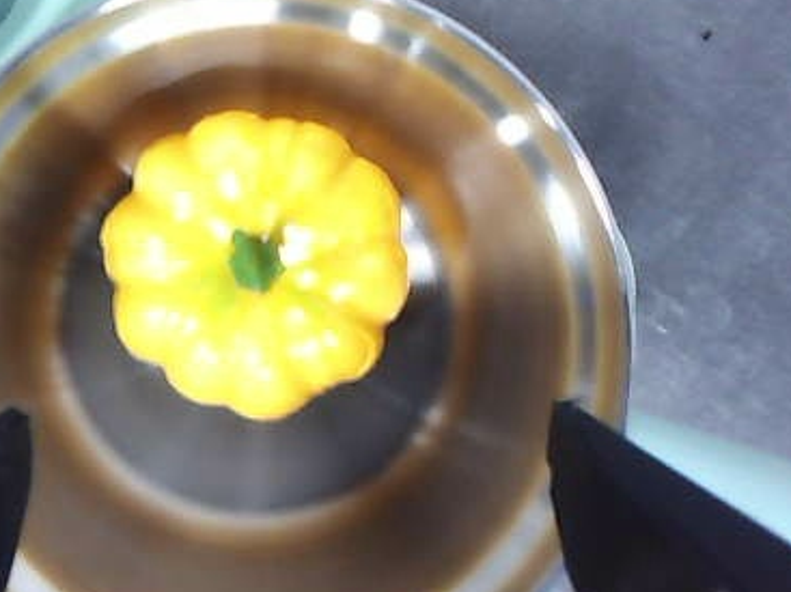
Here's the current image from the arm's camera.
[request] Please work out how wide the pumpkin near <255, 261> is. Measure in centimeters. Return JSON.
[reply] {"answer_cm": 7.2}
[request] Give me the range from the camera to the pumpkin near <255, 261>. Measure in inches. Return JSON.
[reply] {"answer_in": 9.2}
